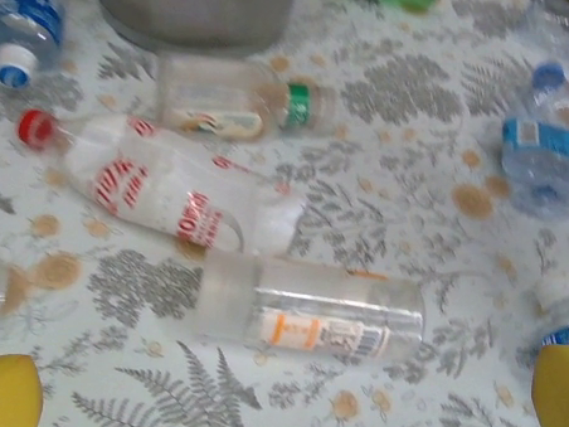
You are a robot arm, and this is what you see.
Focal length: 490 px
Question: The arm must reach the crushed red-labelled bottle at column 156, row 178, starting from the small plastic bottle at column 257, row 300; which direction across the image is that, right or left?
Answer: left

Question: If you pull the crushed red-labelled bottle at column 156, row 178 toward the centre of the photo, on which side of it are you, left or right?
Answer: right

Question: In a coordinate system for this image where y increases upward, would the crushed red-labelled bottle at column 156, row 178 get a lower y value than the small plastic bottle at column 257, row 300?
Answer: no

